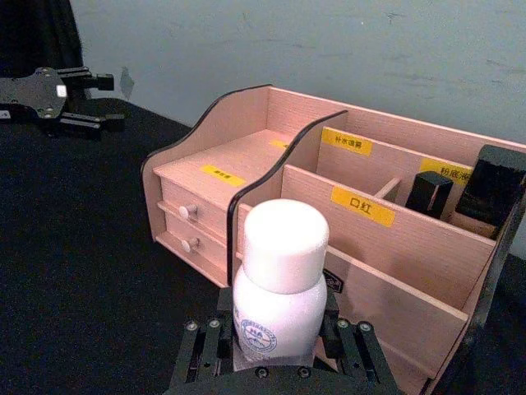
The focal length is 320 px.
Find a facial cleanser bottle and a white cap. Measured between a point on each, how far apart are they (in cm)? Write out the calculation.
Facial cleanser bottle: pixel (280, 287), depth ≈ 12.1 cm
White cap: pixel (285, 230), depth ≈ 11.7 cm
Offset in the image plane ≈ 2.2 cm
Depth offset = 12.1 − 11.7 = 0.4 cm
Straight-line distance = √(offset in the image plane² + depth offset²) = √(2.2² + 0.4²) = 2.2 cm
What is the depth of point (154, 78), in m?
0.69
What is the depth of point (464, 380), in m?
0.23
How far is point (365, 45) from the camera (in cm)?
38.6
